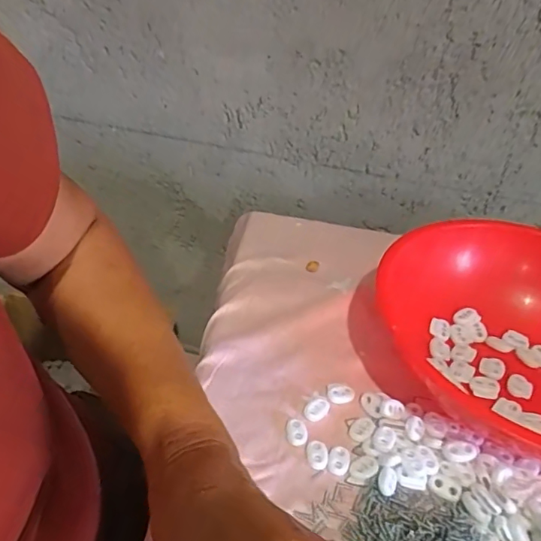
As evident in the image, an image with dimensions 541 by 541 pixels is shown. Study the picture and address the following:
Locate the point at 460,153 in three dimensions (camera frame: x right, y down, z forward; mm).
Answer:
(269, -163, 788)

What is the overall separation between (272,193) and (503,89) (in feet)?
1.14

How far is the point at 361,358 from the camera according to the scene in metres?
0.45

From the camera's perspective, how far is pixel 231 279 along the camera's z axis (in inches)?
19.97

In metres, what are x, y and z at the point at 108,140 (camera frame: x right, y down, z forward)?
(-0.271, -0.212, 0.849)

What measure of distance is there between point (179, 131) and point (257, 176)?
142 millimetres

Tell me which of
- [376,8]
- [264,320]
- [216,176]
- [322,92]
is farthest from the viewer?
[216,176]

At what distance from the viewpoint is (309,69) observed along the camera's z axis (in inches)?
29.09

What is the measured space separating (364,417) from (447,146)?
51.8cm

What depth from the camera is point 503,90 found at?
0.73m

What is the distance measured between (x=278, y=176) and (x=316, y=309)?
409 mm

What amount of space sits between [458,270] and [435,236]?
0.119 feet

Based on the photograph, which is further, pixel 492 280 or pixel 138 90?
pixel 138 90

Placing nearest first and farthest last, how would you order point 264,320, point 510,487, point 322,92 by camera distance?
point 510,487
point 264,320
point 322,92

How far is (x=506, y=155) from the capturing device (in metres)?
0.78

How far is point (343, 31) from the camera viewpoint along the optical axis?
2.304ft

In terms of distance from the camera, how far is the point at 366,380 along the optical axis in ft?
1.39

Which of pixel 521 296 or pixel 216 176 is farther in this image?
pixel 216 176

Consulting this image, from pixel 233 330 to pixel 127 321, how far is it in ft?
0.52

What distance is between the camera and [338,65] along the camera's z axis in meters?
0.73

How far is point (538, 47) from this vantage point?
697 mm

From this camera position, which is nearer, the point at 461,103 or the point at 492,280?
the point at 492,280

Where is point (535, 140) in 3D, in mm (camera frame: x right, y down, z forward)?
(356, -172, 759)
